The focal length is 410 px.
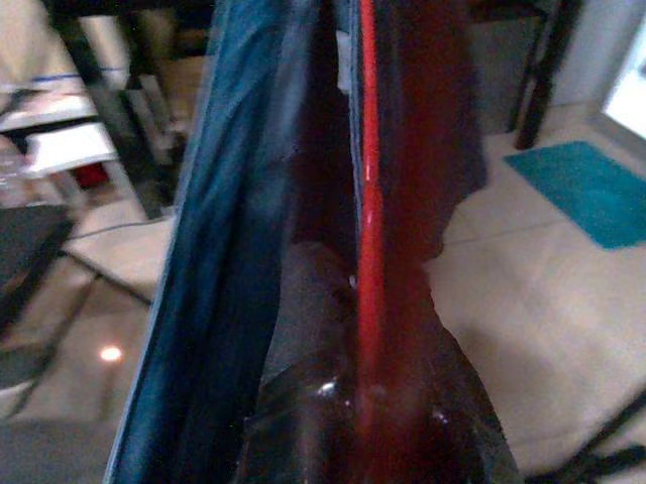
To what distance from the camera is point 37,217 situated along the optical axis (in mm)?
848

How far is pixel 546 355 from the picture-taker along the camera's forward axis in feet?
2.803

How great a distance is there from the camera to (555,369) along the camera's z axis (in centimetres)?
84.1

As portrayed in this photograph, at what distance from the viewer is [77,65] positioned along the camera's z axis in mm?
926

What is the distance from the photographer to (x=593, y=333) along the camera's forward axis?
2.875ft

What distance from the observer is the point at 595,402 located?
80.8cm

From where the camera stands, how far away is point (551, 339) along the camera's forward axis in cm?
87.2
